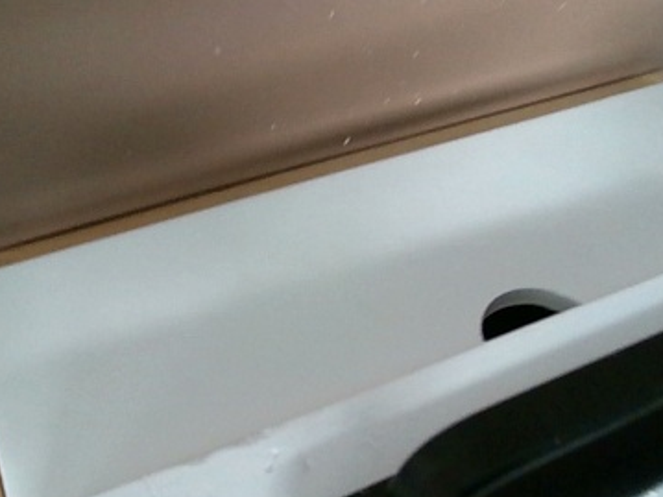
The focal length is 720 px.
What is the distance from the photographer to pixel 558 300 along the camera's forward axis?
24.4cm

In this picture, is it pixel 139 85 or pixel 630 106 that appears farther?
pixel 630 106

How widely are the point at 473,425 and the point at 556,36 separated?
0.677 feet

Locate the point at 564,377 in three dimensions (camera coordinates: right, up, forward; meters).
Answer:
(0.058, -0.033, 0.182)

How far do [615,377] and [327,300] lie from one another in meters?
0.09

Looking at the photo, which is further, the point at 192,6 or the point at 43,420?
the point at 192,6

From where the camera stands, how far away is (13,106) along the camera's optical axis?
0.21 metres

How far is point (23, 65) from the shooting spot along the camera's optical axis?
208 mm

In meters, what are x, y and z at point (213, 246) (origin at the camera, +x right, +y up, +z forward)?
(-0.042, 0.000, 0.252)

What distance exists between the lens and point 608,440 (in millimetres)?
171

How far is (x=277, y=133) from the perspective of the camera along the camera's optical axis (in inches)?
10.73

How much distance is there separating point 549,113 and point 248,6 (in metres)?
0.16

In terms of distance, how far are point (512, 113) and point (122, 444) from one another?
224 mm

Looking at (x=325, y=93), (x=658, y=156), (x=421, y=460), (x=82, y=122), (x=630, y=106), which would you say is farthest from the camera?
(x=630, y=106)

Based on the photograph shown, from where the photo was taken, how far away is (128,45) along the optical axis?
221 mm

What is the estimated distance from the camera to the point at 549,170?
11.73 inches

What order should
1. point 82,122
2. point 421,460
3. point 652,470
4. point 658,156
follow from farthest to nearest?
point 658,156
point 82,122
point 652,470
point 421,460

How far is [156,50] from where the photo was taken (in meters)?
0.23

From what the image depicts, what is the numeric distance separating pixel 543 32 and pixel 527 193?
0.242ft

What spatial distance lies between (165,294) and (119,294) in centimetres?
1.5

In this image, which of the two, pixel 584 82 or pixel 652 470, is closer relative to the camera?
pixel 652 470

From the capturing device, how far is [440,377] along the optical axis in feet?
0.67

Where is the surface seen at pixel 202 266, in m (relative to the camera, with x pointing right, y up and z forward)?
(-0.045, -0.007, 0.245)
